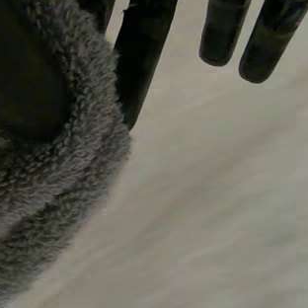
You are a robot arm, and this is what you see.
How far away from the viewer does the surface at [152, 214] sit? about 23.0 inches
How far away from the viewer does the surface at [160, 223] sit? about 22.7 inches
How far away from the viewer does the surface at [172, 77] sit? about 26.1 inches
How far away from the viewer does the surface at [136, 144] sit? about 24.9 inches
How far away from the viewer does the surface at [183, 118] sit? about 24.8 inches
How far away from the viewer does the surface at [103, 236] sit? about 23.2 inches
